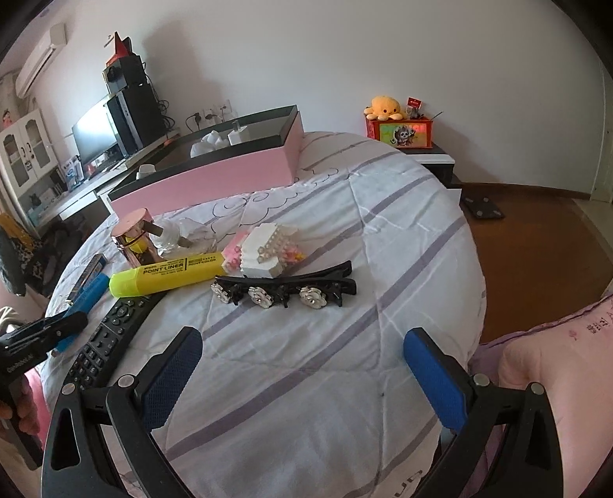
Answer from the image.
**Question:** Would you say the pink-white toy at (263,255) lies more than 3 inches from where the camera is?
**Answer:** Yes.

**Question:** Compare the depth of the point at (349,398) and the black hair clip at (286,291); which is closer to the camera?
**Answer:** point at (349,398)

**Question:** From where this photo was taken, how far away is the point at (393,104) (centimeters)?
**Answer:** 95.6

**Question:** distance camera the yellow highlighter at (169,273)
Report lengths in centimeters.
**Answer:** 15.7

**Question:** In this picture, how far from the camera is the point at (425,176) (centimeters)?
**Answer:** 22.7

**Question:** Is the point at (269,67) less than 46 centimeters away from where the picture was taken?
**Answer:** No.

